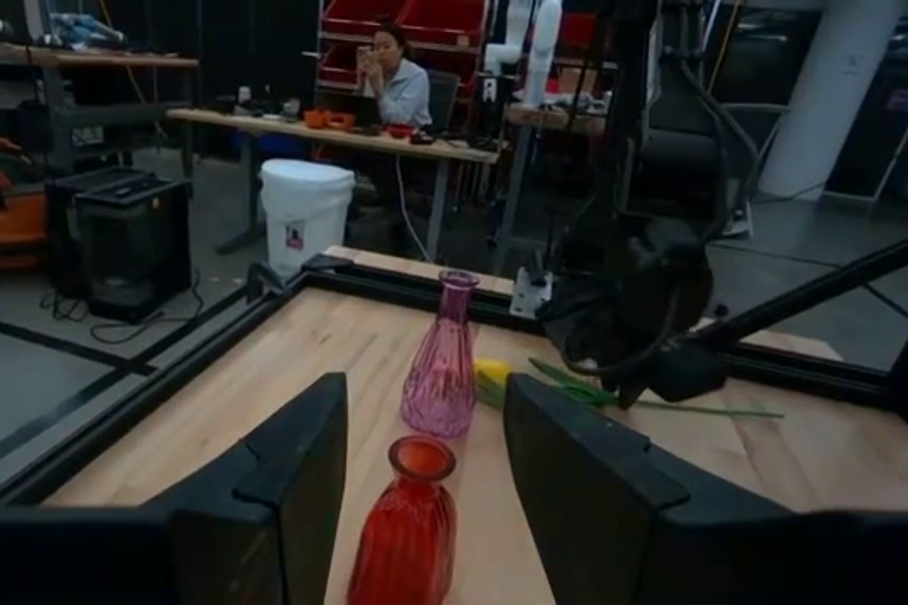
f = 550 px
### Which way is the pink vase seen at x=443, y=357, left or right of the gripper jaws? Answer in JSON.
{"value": "right"}

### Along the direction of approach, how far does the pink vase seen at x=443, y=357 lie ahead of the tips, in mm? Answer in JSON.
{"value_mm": 342}

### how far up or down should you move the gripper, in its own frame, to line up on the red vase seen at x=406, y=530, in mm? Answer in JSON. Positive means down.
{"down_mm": 166}

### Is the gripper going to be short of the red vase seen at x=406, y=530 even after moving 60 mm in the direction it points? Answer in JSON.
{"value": true}

